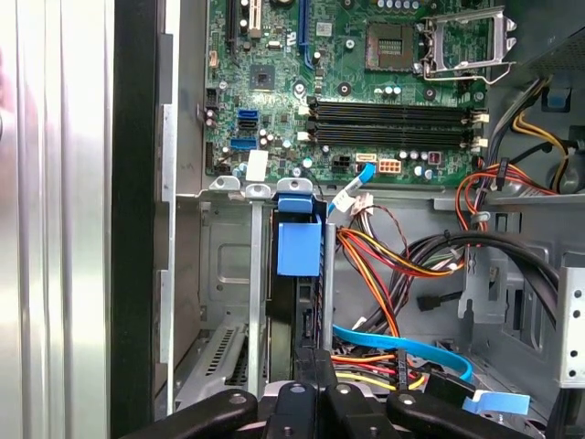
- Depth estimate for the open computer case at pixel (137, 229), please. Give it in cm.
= 16.1
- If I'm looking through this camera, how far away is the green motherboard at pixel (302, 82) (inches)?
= 12.3
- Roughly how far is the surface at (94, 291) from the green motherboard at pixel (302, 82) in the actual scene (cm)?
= 27.0
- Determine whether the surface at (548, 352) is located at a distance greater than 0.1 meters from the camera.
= yes
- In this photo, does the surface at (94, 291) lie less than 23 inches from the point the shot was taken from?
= yes
